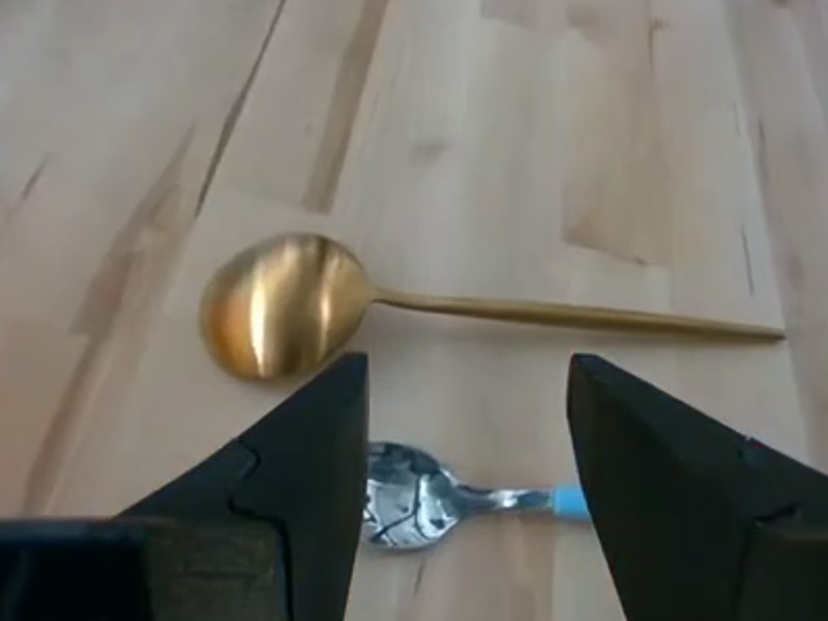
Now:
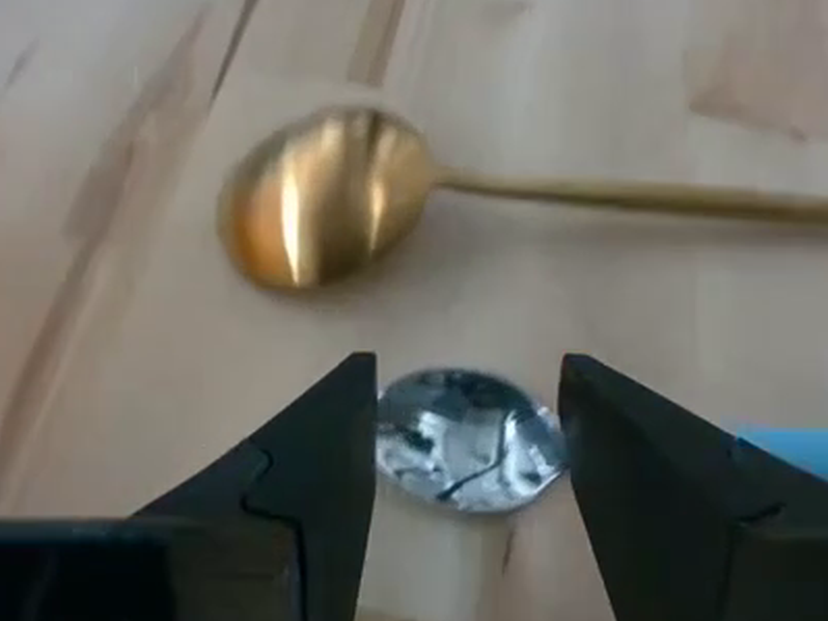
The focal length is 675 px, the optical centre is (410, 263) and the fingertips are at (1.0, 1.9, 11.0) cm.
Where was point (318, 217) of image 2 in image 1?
[280, 322]
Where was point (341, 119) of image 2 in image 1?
[299, 244]
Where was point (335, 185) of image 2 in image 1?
[293, 298]
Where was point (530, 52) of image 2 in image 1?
[447, 187]
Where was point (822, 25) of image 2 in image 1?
[666, 171]
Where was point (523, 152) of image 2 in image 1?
[439, 272]
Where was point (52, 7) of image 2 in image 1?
[59, 130]
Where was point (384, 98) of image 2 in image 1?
[332, 223]
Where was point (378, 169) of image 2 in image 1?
[326, 286]
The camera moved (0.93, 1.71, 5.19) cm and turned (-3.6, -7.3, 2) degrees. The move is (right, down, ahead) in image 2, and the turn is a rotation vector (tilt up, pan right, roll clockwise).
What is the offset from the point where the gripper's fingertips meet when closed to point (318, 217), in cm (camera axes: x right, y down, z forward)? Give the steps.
Same point in image 1: (280, 322)
Lens distortion: small
With the camera's turn undone = (280, 322) rotated by (3.6, 7.3, -2) degrees = (369, 282)
Shift in y = 282 − 217 = 65 px
Pixels from centre = 282 − 263 = 19 px
Depth = (focal length × move down − pixels from centre × move ahead) / shift = (675 × 1.71 − 19 × 5.19) / 65 = (1154.25 − 98.61) / 65 = 1055.64 / 65 = 16.2 cm
Right of the camera = (x − centre x) × depth / focal length = (318 − 410) × 16.2 / 675 = -2.2 cm
Down from the camera = (y − centre y) × depth / focal length = (217 − 263) × 16.2 / 675 = -1.1 cm
Offset = (right, down, depth) − fingertips = (-2.2, -1.1, 16.2) − (1.0, 1.9, 11.0) = (-3.2, -3.0, 5.2) cm
Is that point where the fingertips would close? no
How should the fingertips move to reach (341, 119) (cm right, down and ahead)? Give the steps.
Same point in image 1: (299, 244)
Lens distortion: small
With the camera's turn undone = (299, 244) rotated by (3.6, 7.3, -2) degrees = (384, 204)
Shift in y = 204 − 119 = 85 px
Pixels from centre = 204 − 263 = -59 px
Depth = (focal length × move down − pixels from centre × move ahead) / shift = (675 × 1.71 − (-59) × 5.19) / 85 = (1154.25 − (-306.21)) / 85 = 1460.46 / 85 = 17.2 cm
Right of the camera = (x − centre x) × depth / focal length = (341 − 410) × 17.2 / 675 = -1.8 cm
Down from the camera = (y − centre y) × depth / focal length = (119 − 263) × 17.2 / 675 = -3.7 cm
Offset = (right, down, depth) − fingertips = (-1.8, -3.7, 17.2) − (1.0, 1.9, 11.0) = (-2.8, -5.6, 6.2) cm
Is that point where the fingertips would close? no
